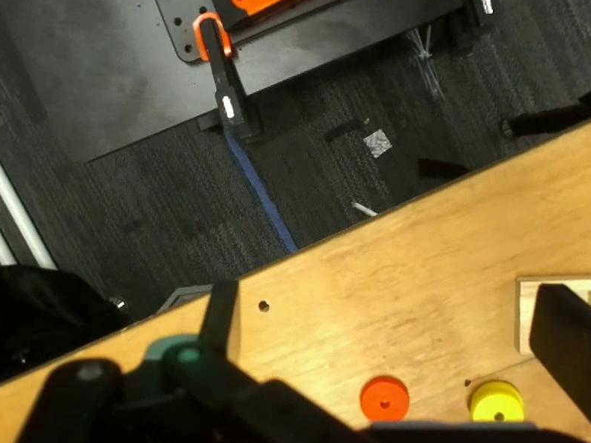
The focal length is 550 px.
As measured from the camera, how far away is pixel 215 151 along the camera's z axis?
126.3 centimetres

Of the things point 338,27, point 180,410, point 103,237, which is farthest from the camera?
point 103,237

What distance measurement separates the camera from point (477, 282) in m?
0.41

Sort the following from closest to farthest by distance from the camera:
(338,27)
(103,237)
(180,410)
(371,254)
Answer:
(180,410), (371,254), (338,27), (103,237)

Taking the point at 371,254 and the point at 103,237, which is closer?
the point at 371,254

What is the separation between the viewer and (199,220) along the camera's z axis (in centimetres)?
128.9

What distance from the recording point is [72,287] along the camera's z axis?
49.37 inches

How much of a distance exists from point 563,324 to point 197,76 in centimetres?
43.3

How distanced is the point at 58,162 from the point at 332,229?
2.182ft

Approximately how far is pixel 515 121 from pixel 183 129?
0.72 meters

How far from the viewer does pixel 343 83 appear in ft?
4.02

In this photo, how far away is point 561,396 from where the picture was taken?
413 mm

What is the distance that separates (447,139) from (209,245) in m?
0.60

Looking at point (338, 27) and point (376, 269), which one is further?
point (338, 27)

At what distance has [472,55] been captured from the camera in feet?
3.94

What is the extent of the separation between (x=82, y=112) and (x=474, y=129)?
3.032 ft

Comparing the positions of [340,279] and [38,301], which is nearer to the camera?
[340,279]

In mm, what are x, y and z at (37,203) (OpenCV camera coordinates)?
(-618, -44, 1304)

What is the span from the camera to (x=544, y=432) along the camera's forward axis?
9.6 centimetres

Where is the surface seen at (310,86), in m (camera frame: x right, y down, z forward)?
(0.033, -0.301, 1.229)

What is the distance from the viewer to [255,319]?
1.392 feet

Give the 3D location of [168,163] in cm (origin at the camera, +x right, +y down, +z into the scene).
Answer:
(-29.6, -13.5, 127.3)

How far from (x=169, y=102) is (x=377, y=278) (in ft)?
0.86
